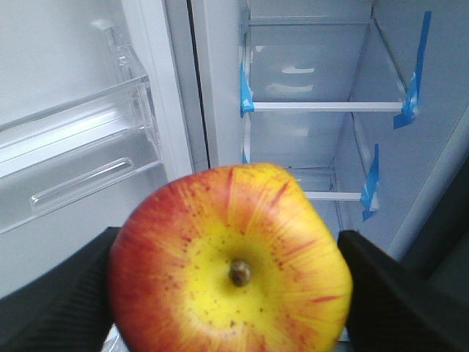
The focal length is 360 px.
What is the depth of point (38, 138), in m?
0.309
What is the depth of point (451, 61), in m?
0.507
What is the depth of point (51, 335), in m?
0.069
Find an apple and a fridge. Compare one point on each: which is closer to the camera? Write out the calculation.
Apple: at (227, 263), depth ≈ 9.5 cm
Fridge: at (199, 70), depth ≈ 38.7 cm
Depths: 9.5 < 38.7
Closer to the camera: apple
